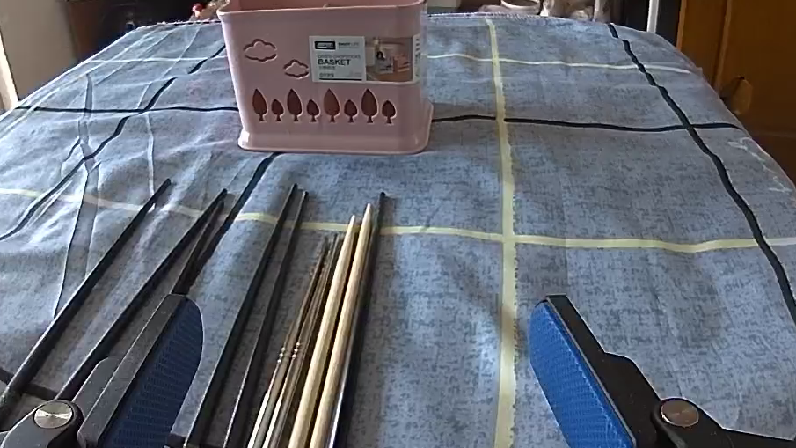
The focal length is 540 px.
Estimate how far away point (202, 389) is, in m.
0.219
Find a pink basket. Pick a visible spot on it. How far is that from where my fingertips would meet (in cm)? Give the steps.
Where the fingertips would meet: at (365, 314), depth ≈ 12.9 cm
Pink basket: at (323, 28), depth ≈ 35.9 cm
Forward = object depth - fingertip depth = 35.9 - 12.9 = 23.0 cm
Right of the fingertips ≈ -2.7 cm
Down from the fingertips ≈ -12.9 cm
Distance = √(forward² + right² + down²) = √(23.0² + (-2.7)² + (-12.9)²) = 26.5 cm
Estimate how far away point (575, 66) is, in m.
0.527
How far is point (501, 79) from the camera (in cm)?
50.4
